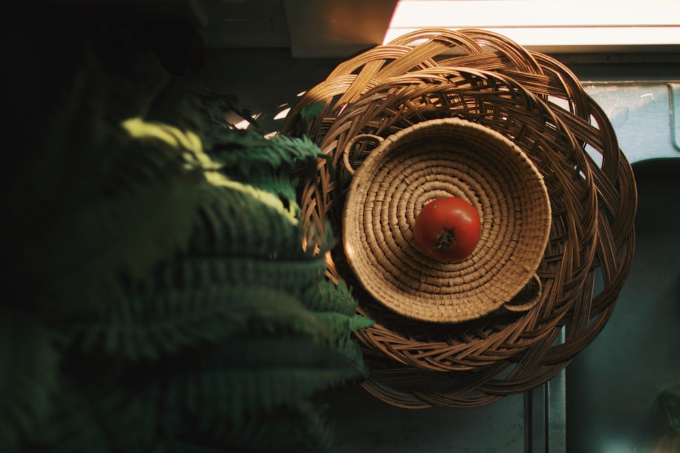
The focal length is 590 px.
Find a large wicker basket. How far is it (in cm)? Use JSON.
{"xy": [567, 178], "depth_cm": 65.3}
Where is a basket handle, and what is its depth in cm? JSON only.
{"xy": [352, 144], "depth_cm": 61.3}
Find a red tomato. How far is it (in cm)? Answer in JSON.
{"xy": [447, 229], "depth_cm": 62.2}
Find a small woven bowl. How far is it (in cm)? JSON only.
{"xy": [426, 181], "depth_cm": 69.0}
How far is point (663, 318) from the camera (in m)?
0.874
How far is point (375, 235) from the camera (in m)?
0.665
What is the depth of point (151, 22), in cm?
64.4
